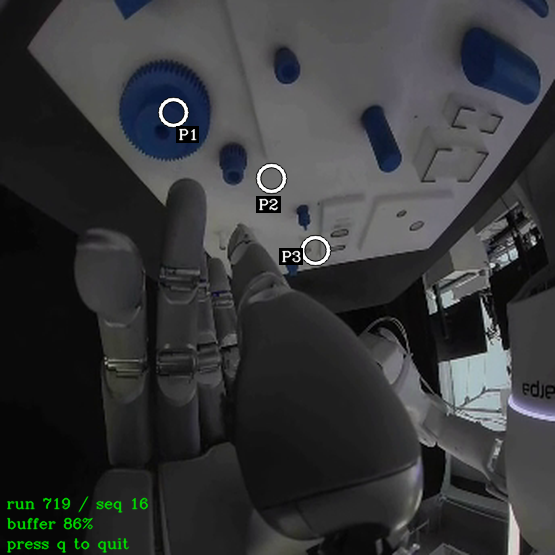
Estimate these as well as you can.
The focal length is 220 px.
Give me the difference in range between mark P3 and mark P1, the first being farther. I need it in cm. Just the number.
22.7
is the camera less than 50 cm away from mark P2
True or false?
True.
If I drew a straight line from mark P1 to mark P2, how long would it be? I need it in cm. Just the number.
10.7
